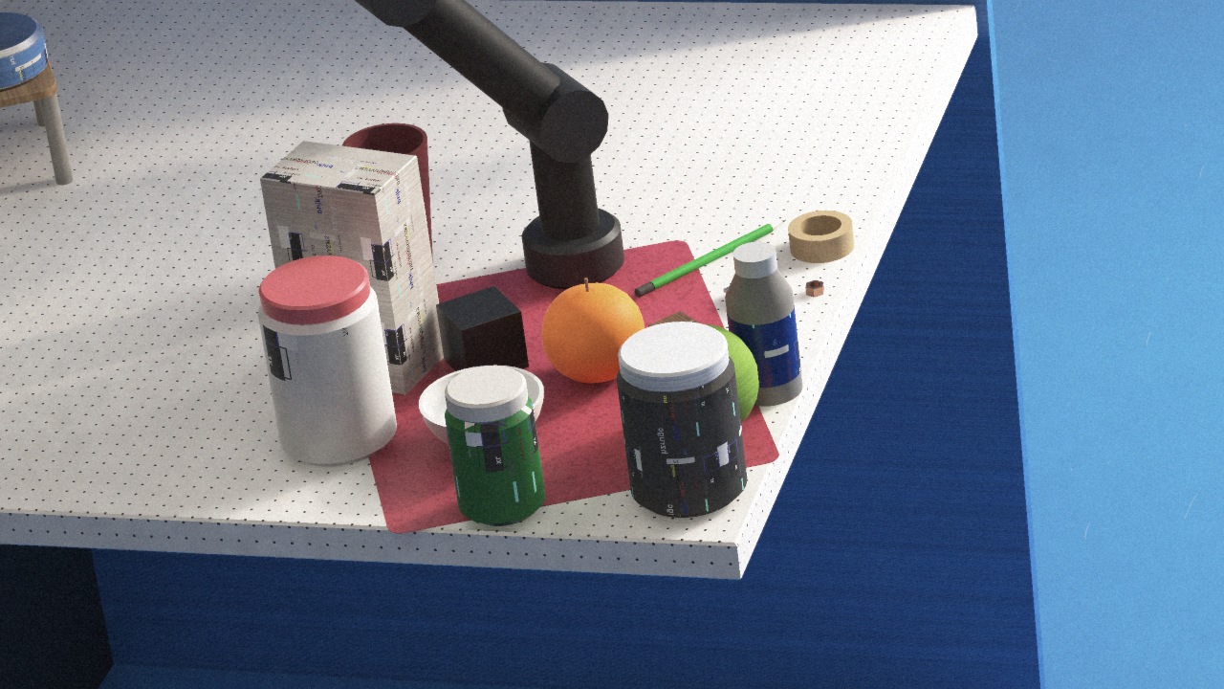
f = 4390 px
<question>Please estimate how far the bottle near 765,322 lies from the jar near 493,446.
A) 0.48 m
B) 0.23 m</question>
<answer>B) 0.23 m</answer>
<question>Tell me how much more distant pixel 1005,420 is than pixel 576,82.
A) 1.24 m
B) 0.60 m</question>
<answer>B) 0.60 m</answer>
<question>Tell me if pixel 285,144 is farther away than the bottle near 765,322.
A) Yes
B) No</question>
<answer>A) Yes</answer>
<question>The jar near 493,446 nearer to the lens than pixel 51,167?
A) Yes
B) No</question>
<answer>A) Yes</answer>
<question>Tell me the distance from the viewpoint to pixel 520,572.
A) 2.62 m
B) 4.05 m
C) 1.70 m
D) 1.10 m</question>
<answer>B) 4.05 m</answer>
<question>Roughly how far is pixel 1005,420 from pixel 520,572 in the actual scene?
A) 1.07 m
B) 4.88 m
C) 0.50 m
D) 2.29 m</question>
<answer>C) 0.50 m</answer>
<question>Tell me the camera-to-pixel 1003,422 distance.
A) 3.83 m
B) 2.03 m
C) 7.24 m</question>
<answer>A) 3.83 m</answer>
